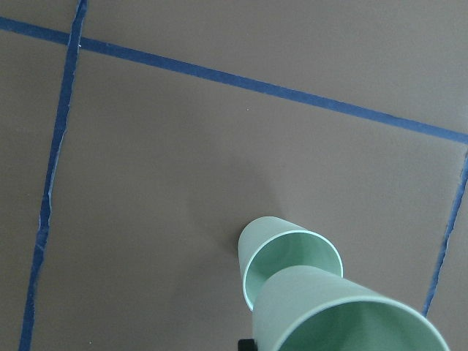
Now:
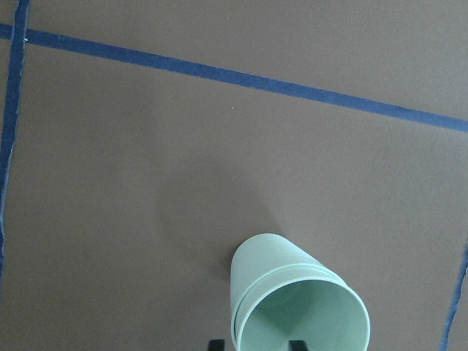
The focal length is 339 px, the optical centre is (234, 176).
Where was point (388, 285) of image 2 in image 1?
[374, 268]
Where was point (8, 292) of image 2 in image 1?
[52, 257]
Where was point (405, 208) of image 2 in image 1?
[391, 201]
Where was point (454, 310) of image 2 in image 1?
[431, 293]
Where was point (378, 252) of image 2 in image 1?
[366, 239]
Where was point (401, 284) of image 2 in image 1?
[385, 268]
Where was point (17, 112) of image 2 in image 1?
[69, 105]
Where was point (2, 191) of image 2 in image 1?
[52, 171]
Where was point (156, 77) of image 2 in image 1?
[185, 81]
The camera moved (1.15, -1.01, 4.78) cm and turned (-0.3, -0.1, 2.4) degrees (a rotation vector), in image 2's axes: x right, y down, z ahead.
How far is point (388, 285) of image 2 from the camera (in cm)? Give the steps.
In image 1: (374, 268)
Lens distortion: small
Corrected for the turn = (374, 268) rotated by (0.3, 0.1, -2.4) degrees = (378, 260)
Disparity in y = 260 − 285 = -25 px
Pixels from centre = 260 − 176 = 84 px
Depth = (focal length × move down − pixels from centre × move ahead) / disparity = (339 × (-1.01) − 84 × 4.78) / (-25) = (-342.39 − 401.52) / (-25) = -743.91 / (-25) = 29.8 cm
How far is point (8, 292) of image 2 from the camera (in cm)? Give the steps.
In image 1: (52, 257)
Lens distortion: small
Corrected for the turn = (52, 257) rotated by (0.3, 0.1, -2.4) degrees = (57, 263)
Disparity in x = 57 − 8 = 49 px
Pixels from centre = 57 − 234 = -177 px
Depth = (focal length × move right − pixels from centre × move ahead) / disparity = (339 × 1.15 − (-177) × 4.78) / 49 = (389.85 − (-846.06)) / 49 = 1235.91 / 49 = 25.2 cm
